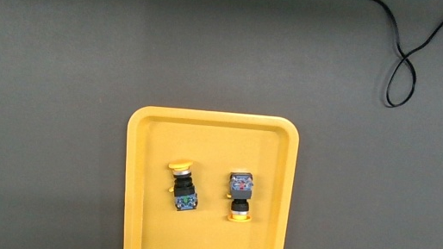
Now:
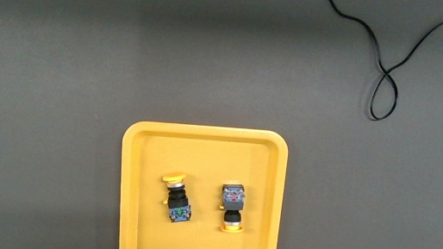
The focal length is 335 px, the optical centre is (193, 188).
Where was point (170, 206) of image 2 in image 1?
[176, 194]
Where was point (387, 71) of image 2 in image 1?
[405, 55]
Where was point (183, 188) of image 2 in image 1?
[189, 175]
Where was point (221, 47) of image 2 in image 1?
[230, 29]
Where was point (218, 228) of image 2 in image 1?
[225, 217]
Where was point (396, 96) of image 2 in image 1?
[414, 81]
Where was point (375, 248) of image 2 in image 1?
[386, 240]
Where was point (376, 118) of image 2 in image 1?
[392, 105]
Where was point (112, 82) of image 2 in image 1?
[117, 65]
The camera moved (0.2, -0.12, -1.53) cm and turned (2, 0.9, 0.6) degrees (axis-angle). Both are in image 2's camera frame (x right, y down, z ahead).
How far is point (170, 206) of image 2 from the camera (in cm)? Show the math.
Same point in image 1: (176, 194)
Lens distortion: small
Without the rotation = (176, 194) rotated by (-2, -0.9, -0.6) degrees = (171, 206)
Parallax in x = 171 - 170 = 1 px, too small to triangulate
Depth by eye ~ 54.9 cm
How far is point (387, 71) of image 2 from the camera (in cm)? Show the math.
Same point in image 1: (405, 55)
Lens distortion: small
Without the rotation = (405, 55) rotated by (-2, -0.9, -0.6) degrees = (394, 67)
Parallax in x = 394 - 387 = 7 px, too small to triangulate
Depth by eye ~ 52.8 cm
